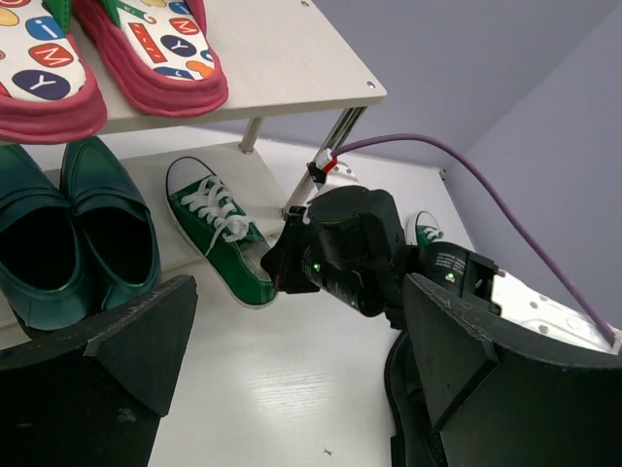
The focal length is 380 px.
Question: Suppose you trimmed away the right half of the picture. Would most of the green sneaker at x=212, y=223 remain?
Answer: yes

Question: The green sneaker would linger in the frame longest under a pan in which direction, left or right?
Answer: left

